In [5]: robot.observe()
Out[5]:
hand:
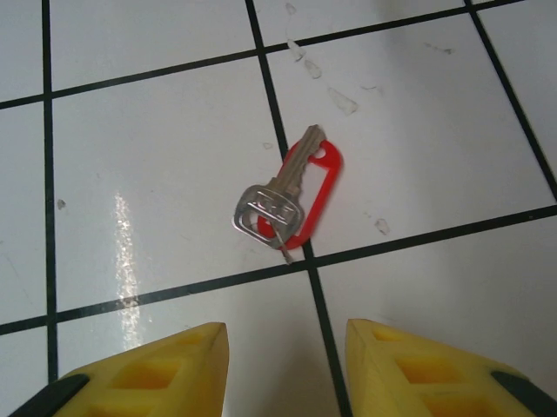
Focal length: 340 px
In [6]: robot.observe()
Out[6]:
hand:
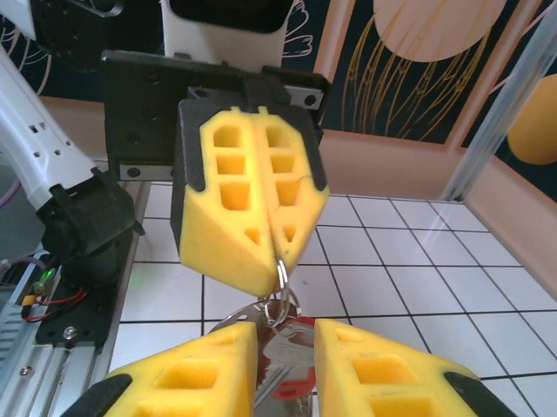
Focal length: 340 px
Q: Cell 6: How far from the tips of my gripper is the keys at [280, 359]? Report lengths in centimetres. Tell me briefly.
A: 2.2 centimeters, roughly.
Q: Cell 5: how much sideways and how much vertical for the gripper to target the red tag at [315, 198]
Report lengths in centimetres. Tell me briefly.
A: Move the gripper 1.2 centimeters right and 1.6 centimeters up.
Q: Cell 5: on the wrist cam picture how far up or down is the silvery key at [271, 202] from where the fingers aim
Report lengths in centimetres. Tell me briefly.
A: Move 1.6 centimeters up.
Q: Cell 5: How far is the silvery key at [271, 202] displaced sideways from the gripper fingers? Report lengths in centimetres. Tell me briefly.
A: Estimate: 0.5 centimeters left.
